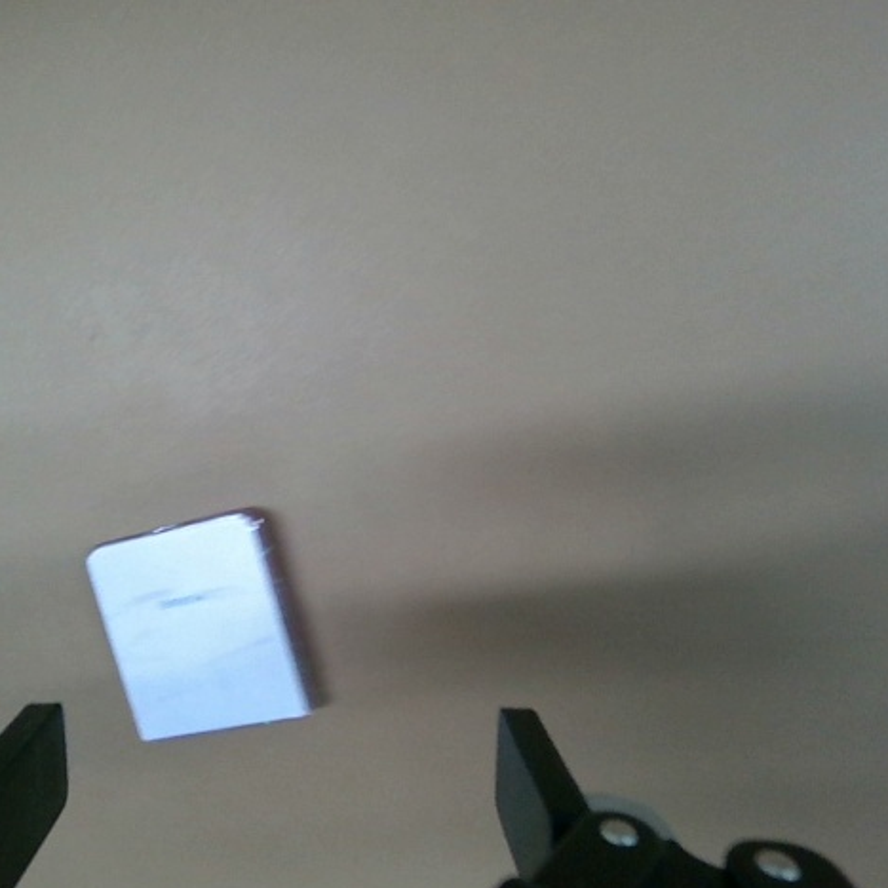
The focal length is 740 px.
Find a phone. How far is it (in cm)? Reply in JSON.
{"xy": [200, 624], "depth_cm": 29.4}
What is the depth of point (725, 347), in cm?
26.2
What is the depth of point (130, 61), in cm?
28.9
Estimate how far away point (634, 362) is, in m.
0.27
